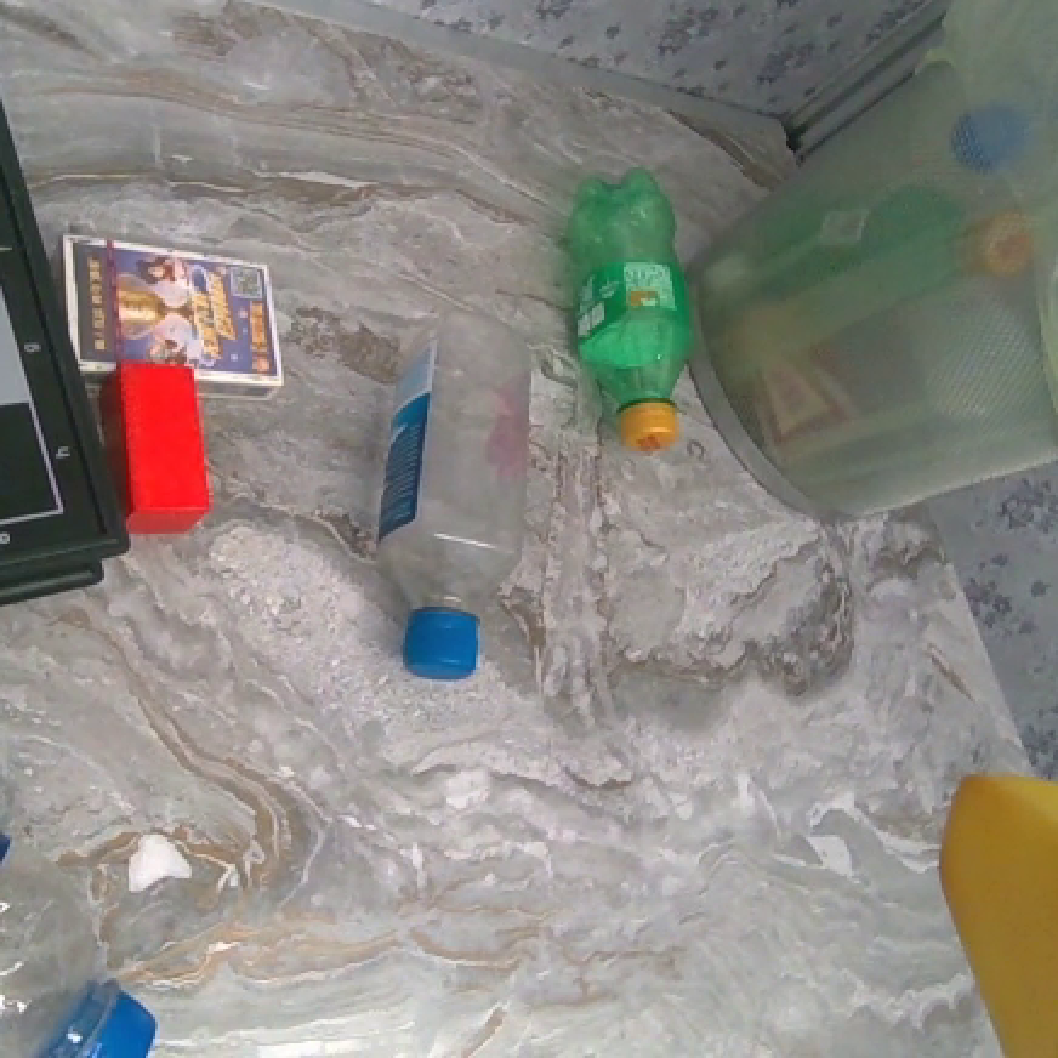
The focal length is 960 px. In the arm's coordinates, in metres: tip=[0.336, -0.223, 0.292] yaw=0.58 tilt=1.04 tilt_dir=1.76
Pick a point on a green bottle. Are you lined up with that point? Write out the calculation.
Green bottle: at (627, 306)
Going straight down, the gripper lands at: (22, 917)
Error right in the image ≈ 0.239 m
Error up in the image ≈ 0.299 m
Image right, in the arm's axes = (cos(yaw), sin(yaw)) = (cos(0.58), sin(0.58)) = (0.836, 0.548)
Image up, in the arm's axes = (-sin(yaw), cos(yaw)) = (-0.548, 0.836)
Move = error right · image right + error up · image up = 0.239 · (0.836, 0.548) + 0.299 · (-0.548, 0.836) = (0.036, 0.381) m
Goal = tip + move = (0.336, -0.223) + (0.036, 0.381) = (0.372, 0.158) m
Length of the move = √(0.036² + 0.381²) = 0.383 m
Lined up (within 0.02 m)? 0.383 ≥ 0.02, so no
